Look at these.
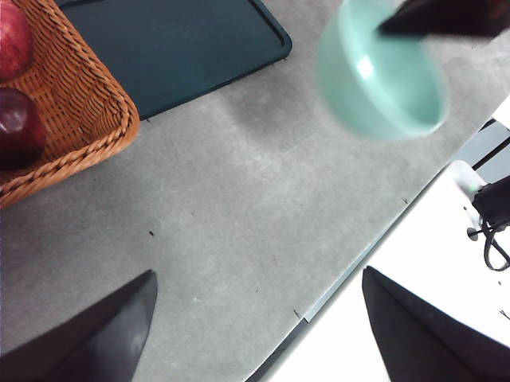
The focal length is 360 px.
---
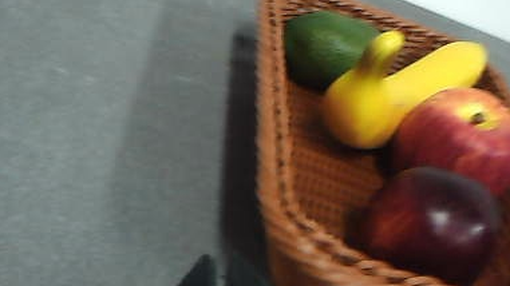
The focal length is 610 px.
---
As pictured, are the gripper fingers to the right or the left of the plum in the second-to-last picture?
Right.
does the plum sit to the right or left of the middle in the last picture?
Right.
